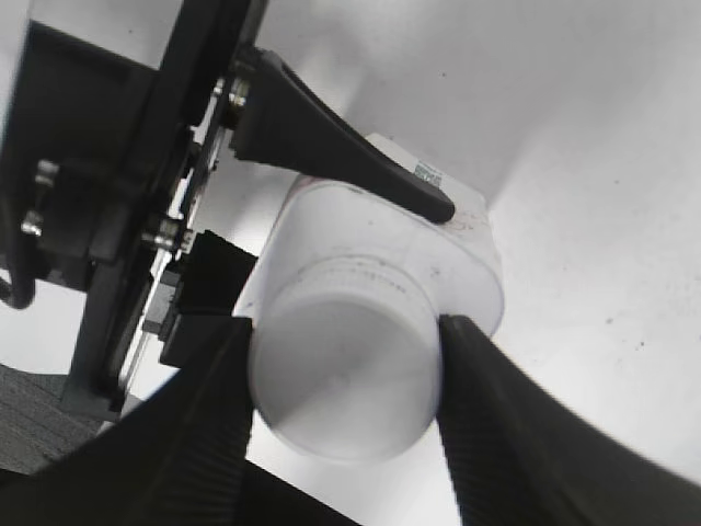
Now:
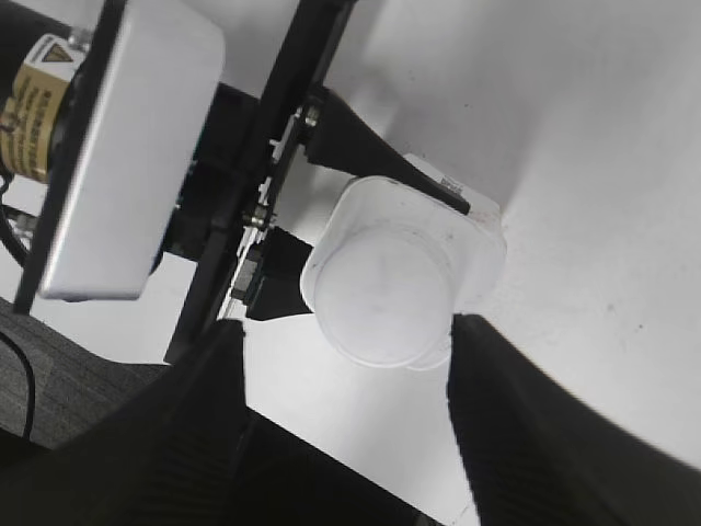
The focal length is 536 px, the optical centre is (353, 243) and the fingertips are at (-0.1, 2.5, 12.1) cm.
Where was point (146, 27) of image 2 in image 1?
out of view
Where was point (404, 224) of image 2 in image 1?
[373, 254]
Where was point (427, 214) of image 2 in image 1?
[405, 238]
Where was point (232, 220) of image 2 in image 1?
[126, 244]
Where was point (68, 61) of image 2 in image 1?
out of view
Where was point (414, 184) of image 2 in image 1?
[385, 193]
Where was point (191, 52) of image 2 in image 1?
out of view
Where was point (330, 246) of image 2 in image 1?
[271, 282]
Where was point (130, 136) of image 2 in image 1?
out of view
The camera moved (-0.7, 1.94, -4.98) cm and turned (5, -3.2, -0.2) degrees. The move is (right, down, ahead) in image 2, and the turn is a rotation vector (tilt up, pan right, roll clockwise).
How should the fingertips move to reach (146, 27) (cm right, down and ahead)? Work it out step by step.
Match in image 1: out of view, so can't triangulate
Estimated depth ≈ 11.1 cm
Right of the camera = (x − centre x) × depth / focal length = (146 − 353) × 11.1 / 536 = -4.3 cm
Down from the camera = (y − centre y) × depth / focal length = (27 − 243) × 11.1 / 536 = -4.5 cm
From the fingertips = (right, down, depth) − fingertips = (-4.3, -4.5, 11.1) − (-0.1, 2.5, 12.1) = (-4.2, -7.0, -1.0) cm
Would closing now pinch that exact spot? no
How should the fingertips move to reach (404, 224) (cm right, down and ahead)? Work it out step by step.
Match in image 1: (373, 254)
Lens distortion: small
Corrected for the turn = (373, 254) rotated by (-5, 3.2, 0.2) degrees = (403, 301)
Disparity in y = 301 − 224 = 77 px
Pixels from centre = 301 − 243 = 58 px
Depth = (focal length × move down − pixels from centre × move ahead) / disparity = (536 × 1.94 − 58 × (-4.98)) / 77 = (1039.84 − (-288.84)) / 77 = 1328.68 / 77 = 17.3 cm
Right of the camera = (x − centre x) × depth / focal length = (404 − 353) × 17.3 / 536 = 1.6 cm
Down from the camera = (y − centre y) × depth / focal length = (224 − 243) × 17.3 / 536 = -0.6 cm
From the fingertips = (right, down, depth) − fingertips = (1.6, -0.6, 17.3) − (-0.1, 2.5, 12.1) = (1.7, -3.1, 5.2) cm
Would closing now pinch that exact spot? no
